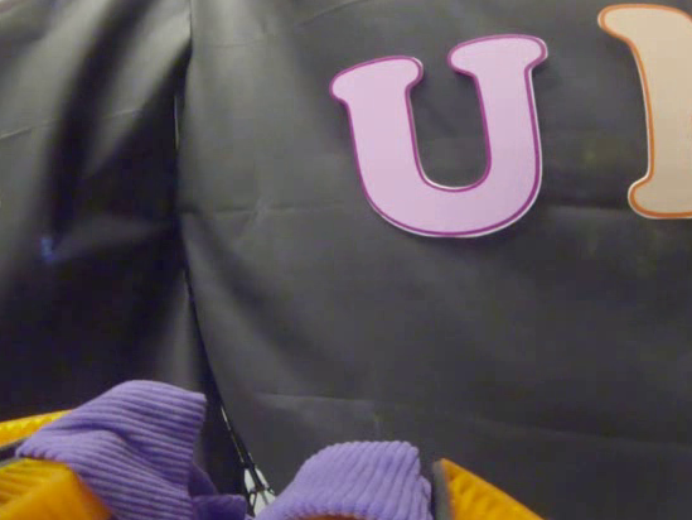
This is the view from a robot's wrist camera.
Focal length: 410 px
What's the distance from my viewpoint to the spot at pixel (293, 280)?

The camera is 23.1 inches from the spot at pixel (293, 280).

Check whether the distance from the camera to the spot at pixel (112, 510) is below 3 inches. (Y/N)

N

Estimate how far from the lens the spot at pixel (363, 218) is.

It's about 20.7 inches away.

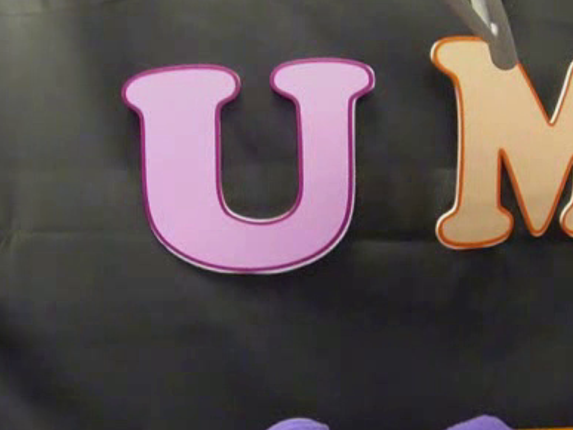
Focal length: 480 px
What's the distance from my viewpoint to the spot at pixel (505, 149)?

The camera is 22.2 inches from the spot at pixel (505, 149).

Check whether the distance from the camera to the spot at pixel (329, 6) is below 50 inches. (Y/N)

Y

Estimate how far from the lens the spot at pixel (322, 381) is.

It's about 22.8 inches away.

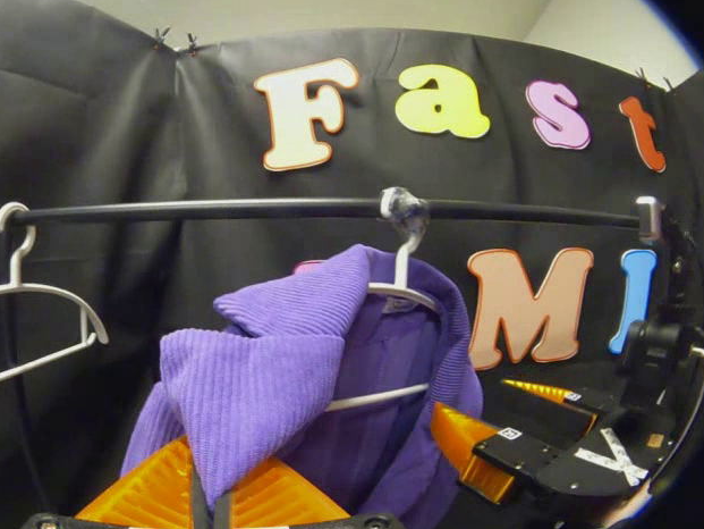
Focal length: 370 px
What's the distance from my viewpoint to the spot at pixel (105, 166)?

The camera is 22.3 inches from the spot at pixel (105, 166).

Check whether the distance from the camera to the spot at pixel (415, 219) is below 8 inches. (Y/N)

N

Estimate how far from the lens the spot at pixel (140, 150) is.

It's about 26.6 inches away.

